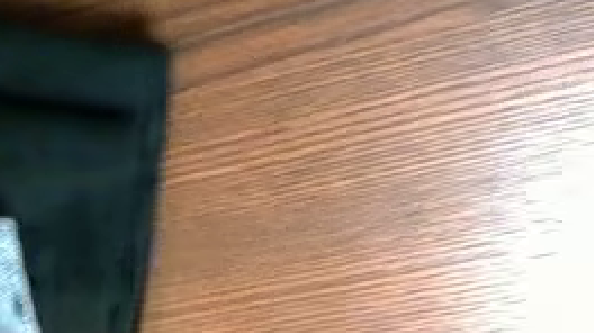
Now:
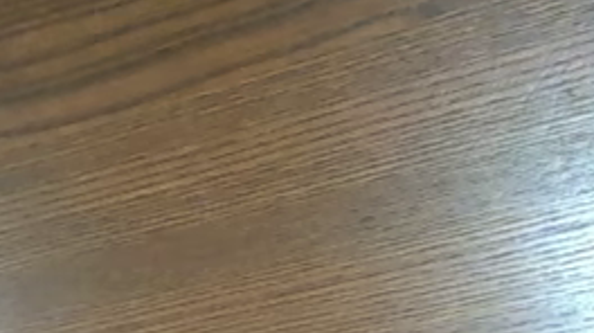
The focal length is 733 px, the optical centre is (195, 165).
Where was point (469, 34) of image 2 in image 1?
[531, 31]
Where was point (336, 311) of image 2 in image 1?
[376, 305]
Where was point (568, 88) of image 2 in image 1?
out of view
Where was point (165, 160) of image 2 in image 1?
[213, 146]
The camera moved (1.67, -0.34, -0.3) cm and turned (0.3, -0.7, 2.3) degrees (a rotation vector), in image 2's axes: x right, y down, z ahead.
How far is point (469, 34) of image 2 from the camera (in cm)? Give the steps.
In image 1: (531, 31)
Lens distortion: small
Corrected for the turn = (531, 31) rotated by (-0.3, 0.7, -2.3) degrees = (536, 21)
Shift in x = 536 - 469 = 67 px
Pixels from centre = 536 - 195 = 341 px
Depth = (focal length · move right - pixels from centre · move ahead) / shift = (733 · 1.67 - 341 · (-0.3)) / 67 = (1224.11 - (-102.3)) / 67 = 1326.41 / 67 = 19.8 cm
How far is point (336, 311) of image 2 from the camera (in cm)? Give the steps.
In image 1: (376, 305)
Lens distortion: small
Corrected for the turn = (376, 305) rotated by (-0.3, 0.7, -2.3) degrees = (391, 302)
Shift in x = 391 - 336 = 55 px
Pixels from centre = 391 - 195 = 196 px
Depth = (focal length · move right - pixels from centre · move ahead) / shift = (733 · 1.67 - 196 · (-0.3)) / 55 = (1224.11 - (-58.8)) / 55 = 1282.91 / 55 = 23.3 cm
